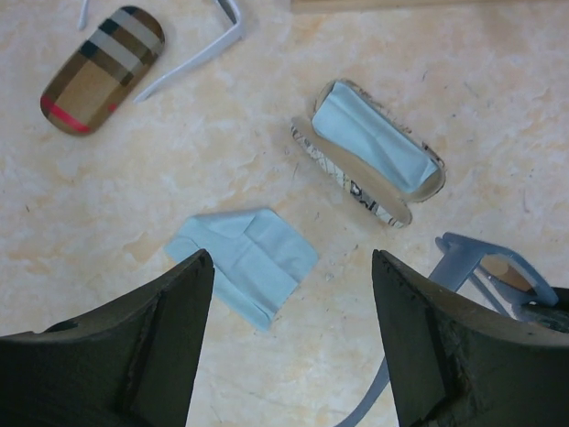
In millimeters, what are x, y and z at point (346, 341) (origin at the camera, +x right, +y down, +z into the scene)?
(65, 133, 370)

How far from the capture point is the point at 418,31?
42.0 cm

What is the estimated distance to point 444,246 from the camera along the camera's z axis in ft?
0.640

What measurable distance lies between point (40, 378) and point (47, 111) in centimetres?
40.8

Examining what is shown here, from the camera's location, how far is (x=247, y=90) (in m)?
0.410

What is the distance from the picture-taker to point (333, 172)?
13.55 inches

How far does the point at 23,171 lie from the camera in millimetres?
397

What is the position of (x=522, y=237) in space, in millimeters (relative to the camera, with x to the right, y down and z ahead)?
(262, 27, 385)

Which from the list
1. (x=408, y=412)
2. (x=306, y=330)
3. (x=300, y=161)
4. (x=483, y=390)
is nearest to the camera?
(x=483, y=390)

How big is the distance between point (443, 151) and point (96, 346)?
409 mm

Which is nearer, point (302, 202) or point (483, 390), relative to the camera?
point (483, 390)

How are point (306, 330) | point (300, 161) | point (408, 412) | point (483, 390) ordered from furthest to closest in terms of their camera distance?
point (300, 161)
point (306, 330)
point (408, 412)
point (483, 390)

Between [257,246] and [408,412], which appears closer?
[408,412]

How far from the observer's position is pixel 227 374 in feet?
1.201

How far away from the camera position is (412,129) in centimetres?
40.3

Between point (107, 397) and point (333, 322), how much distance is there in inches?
12.87

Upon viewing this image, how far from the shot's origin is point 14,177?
0.396 metres

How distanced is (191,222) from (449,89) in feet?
1.082

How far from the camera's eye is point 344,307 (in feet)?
1.231

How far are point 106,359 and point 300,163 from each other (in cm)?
34.5

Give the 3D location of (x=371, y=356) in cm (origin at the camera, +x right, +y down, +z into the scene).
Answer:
(9.0, 14.9, 36.8)

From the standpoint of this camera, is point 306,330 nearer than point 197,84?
Yes

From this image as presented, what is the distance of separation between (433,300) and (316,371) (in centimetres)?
30.8
